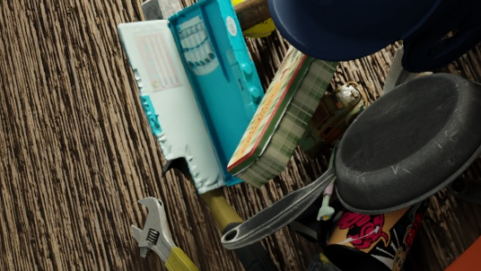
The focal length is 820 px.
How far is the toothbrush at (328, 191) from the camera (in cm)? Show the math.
Opposite edges: (332, 161), (317, 220)
Actual size across the line of sight: about 7.0 cm
Size in the image = sqrt((332 - 317)^2 + (220 - 161)^2) = 61 px
Distance = focal length * actual size / size in the image = 820 * 7.0 / 61 = 94.1 cm
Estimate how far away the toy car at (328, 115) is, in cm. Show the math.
Opposite edges: (358, 85), (303, 152)
Actual size across the line of sight: about 10.5 cm
Size in the image = sqrt((358 - 303)^2 + (152 - 85)^2) = 87 px
Distance = focal length * actual size / size in the image = 820 * 10.5 / 87 = 99.0 cm
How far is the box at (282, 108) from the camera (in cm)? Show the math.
Opposite edges: (314, 58), (247, 183)
Actual size across the line of sight: about 16.6 cm
Size in the image = sqrt((314 - 247)^2 + (183 - 58)^2) = 142 px
Distance = focal length * actual size / size in the image = 820 * 16.6 / 142 = 95.9 cm
